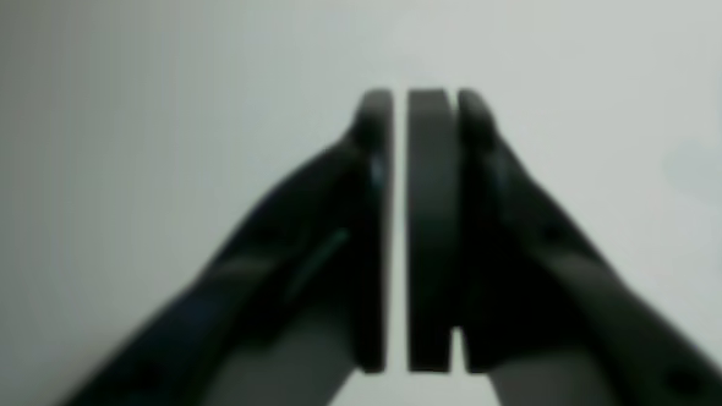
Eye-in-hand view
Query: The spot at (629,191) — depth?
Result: ~20.9 centimeters
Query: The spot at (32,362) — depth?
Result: ~24.8 centimeters
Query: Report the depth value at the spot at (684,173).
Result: ~20.6 centimeters
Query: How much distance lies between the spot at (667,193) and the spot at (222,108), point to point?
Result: ~17.6 centimeters
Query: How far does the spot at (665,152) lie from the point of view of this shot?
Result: ~21.1 centimeters
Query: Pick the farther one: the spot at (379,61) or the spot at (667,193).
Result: the spot at (379,61)
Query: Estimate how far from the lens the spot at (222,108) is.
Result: ~28.0 centimeters
